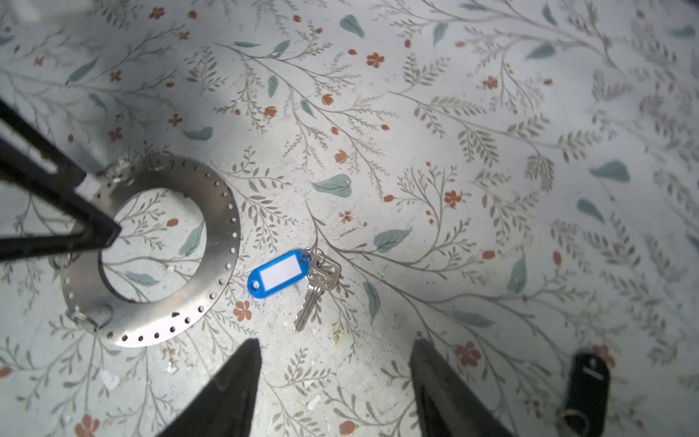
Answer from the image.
How far off is the point at (490,36) from whoever took this picture, in m? Digits only. 0.237
Which is nearer to us in this shot, the point at (79,200) or the point at (470,412)? point at (470,412)
Checking: how far is the point at (571,228) from my camera right now, in m? Digits only. 0.189
Camera distance of the point at (270,119), in m? Digits only. 0.222
